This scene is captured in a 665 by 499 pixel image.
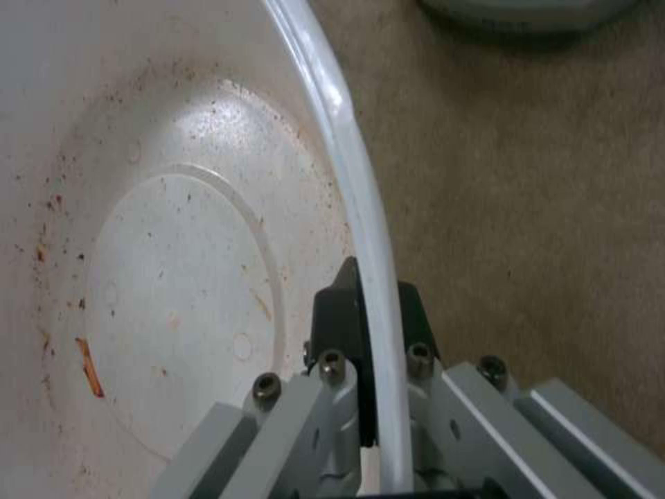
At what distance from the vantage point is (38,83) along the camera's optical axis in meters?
0.159

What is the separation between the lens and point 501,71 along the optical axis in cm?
58.5

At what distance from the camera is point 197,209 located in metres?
0.179

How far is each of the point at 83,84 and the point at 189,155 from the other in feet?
0.184

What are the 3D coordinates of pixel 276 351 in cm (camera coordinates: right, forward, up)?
(-2.9, 17.5, -4.0)

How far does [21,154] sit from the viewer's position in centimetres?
16.5

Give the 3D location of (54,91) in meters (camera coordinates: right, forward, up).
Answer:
(-0.136, 0.163, 0.058)

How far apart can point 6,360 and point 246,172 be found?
144 mm

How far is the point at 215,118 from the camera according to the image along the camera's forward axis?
6.87 inches

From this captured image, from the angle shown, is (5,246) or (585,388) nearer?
(5,246)

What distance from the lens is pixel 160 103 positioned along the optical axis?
17.7cm

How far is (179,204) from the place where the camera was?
0.593ft

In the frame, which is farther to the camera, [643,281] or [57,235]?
[643,281]

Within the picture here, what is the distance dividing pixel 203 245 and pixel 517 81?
0.595 metres

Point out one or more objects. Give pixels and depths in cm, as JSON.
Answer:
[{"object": "white container", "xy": [174, 277], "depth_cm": 18.1}]

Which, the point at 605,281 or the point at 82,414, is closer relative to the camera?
the point at 82,414

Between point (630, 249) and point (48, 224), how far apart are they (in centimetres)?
69.2

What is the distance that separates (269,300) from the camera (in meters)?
0.175
